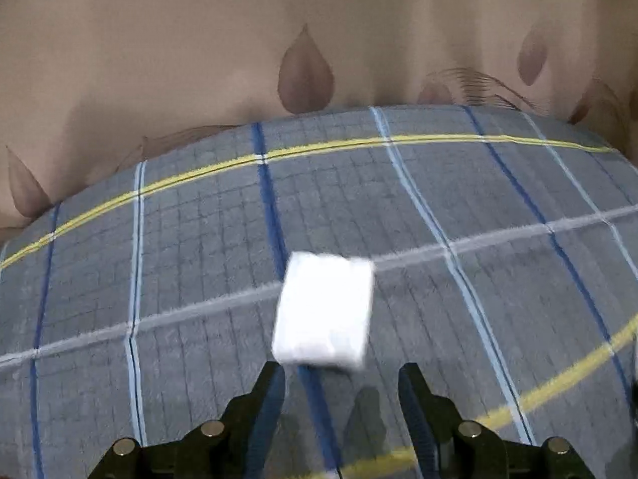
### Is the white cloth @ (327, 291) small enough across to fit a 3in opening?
Yep.

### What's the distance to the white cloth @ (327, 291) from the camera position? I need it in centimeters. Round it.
About 16cm from the camera.

